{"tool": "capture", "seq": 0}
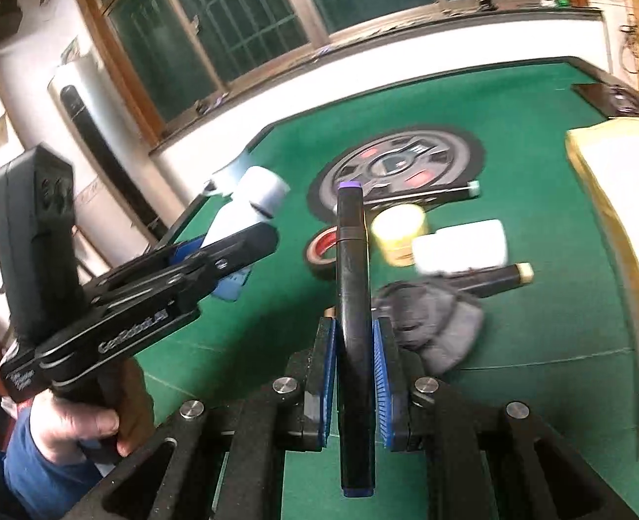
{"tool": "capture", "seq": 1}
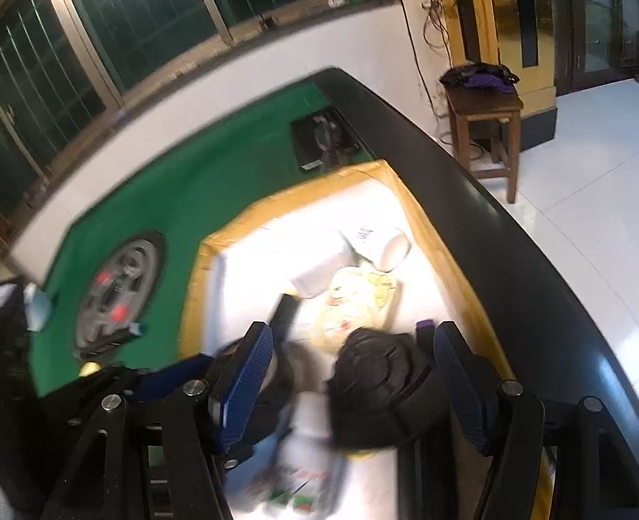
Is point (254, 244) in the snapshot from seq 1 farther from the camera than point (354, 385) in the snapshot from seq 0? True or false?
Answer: True.
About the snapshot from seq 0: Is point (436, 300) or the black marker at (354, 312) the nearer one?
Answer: The black marker at (354, 312).
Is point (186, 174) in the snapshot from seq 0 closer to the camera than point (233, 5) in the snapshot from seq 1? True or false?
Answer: False.
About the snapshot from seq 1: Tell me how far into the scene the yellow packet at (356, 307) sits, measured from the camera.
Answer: 0.200 m.
